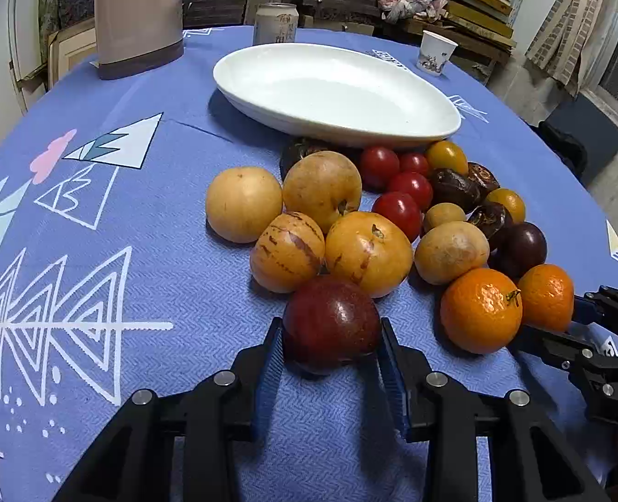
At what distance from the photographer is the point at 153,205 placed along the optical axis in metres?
0.164

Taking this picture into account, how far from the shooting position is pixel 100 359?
104mm

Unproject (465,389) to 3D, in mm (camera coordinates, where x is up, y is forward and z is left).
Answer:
(-40, 66, -44)

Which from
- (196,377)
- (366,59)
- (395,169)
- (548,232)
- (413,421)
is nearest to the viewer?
(413,421)

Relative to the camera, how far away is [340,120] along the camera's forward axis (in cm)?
24.0

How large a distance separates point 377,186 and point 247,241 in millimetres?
98

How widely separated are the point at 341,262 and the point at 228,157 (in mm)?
132

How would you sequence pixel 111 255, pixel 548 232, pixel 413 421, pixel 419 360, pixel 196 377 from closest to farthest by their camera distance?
pixel 413 421, pixel 419 360, pixel 196 377, pixel 111 255, pixel 548 232

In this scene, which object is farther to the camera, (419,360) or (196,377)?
(196,377)

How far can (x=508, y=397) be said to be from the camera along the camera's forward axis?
0.058 metres

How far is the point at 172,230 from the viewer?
6.09 inches

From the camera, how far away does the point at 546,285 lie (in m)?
0.116

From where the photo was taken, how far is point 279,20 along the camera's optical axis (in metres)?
0.301

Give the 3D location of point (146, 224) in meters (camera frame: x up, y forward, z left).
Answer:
(0.016, 0.155, 0.101)

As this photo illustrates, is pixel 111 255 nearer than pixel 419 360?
No

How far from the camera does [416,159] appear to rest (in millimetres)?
192

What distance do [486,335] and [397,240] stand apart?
6.4cm

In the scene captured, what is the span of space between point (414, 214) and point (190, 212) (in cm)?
13.5

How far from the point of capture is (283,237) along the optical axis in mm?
116

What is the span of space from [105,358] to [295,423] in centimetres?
9.6

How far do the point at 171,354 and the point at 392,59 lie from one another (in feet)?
1.920

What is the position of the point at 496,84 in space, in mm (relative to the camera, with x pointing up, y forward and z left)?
(1074, 1272, -1156)

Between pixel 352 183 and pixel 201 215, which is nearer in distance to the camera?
pixel 352 183
